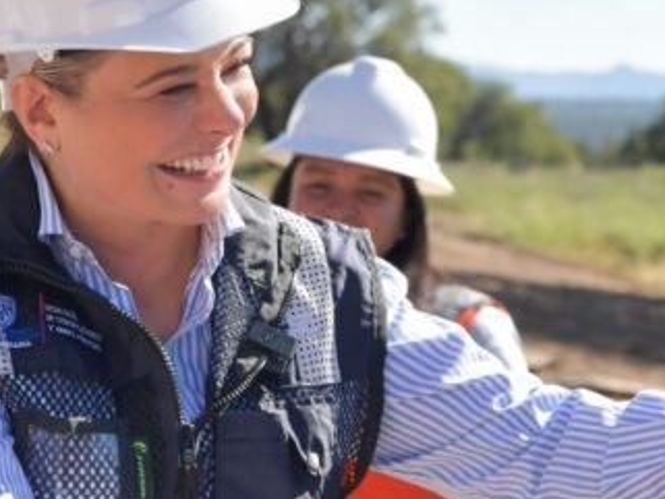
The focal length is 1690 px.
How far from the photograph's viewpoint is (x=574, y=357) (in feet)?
42.1

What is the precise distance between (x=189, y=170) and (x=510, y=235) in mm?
21844

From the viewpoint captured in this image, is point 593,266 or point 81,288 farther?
point 593,266

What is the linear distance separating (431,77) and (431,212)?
39.1 meters

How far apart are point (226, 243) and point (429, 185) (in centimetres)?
176

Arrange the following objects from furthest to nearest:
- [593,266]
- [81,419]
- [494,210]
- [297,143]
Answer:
[494,210], [593,266], [297,143], [81,419]

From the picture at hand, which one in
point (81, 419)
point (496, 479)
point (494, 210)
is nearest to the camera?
point (81, 419)

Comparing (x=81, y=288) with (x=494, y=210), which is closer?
(x=81, y=288)

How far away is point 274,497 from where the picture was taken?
234 centimetres

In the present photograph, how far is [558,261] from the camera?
2164 cm

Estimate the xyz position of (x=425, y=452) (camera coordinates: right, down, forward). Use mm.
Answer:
(151, 329, 2732)

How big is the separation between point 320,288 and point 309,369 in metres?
0.15

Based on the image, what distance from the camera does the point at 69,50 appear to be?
2.45m

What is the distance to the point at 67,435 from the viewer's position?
2248 millimetres

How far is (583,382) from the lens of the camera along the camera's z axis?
8998mm

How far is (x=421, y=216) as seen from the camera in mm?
4125

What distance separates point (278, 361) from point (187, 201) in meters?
0.26

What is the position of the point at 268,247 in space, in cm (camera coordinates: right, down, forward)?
(-10, 0, 255)

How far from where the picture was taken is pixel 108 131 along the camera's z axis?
2422mm

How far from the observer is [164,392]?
2303mm

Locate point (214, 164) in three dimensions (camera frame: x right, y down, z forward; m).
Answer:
(-0.17, -0.12, 2.46)

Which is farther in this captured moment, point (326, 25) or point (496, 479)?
point (326, 25)

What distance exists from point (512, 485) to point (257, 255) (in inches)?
22.8
